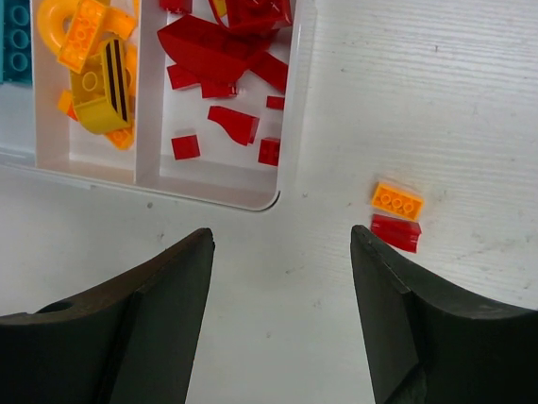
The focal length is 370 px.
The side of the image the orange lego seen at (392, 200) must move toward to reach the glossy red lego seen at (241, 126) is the left.
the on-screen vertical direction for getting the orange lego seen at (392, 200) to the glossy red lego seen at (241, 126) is up
